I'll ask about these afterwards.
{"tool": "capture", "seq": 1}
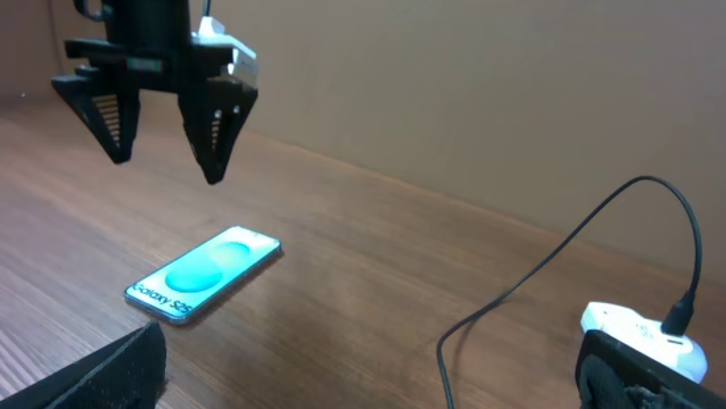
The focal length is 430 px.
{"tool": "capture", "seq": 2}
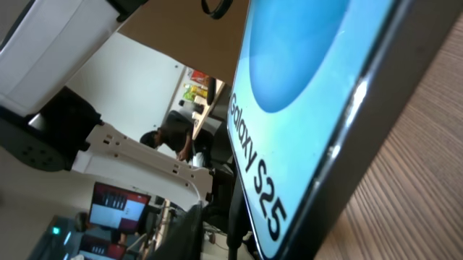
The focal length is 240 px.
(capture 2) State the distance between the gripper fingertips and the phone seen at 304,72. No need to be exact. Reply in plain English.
The phone seen at 304,72 lies roughly 7 centimetres from the fingertips.
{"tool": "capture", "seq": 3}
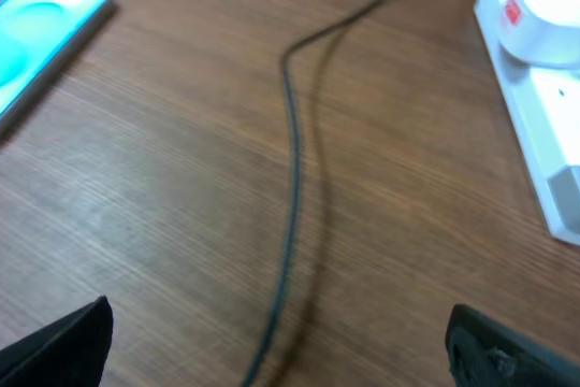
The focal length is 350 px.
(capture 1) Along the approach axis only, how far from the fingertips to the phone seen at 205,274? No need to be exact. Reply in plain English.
The approach-axis offset between the TCP and the phone seen at 205,274 is 25 centimetres.
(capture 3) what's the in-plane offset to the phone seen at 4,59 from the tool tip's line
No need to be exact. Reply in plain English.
To center the phone seen at 4,59 on the tool axis, the gripper moves 17 centimetres left and 6 centimetres up.
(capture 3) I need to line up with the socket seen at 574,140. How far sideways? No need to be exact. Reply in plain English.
The sideways correction needed to align the end effector with the socket seen at 574,140 is 15 centimetres right.
